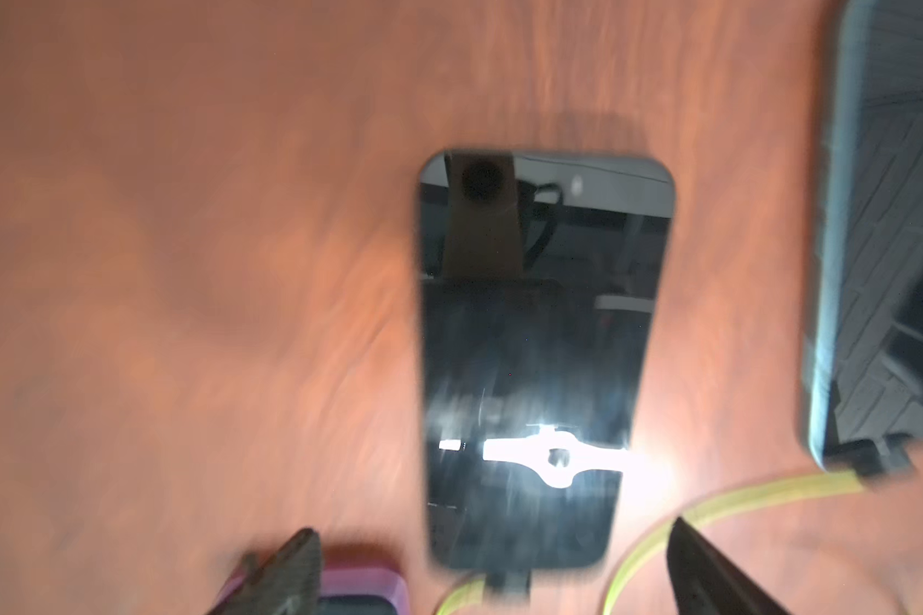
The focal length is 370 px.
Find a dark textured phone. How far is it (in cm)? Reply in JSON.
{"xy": [543, 230], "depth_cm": 11.7}
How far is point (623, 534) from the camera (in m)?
0.161
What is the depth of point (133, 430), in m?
0.132
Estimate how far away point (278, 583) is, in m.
0.075
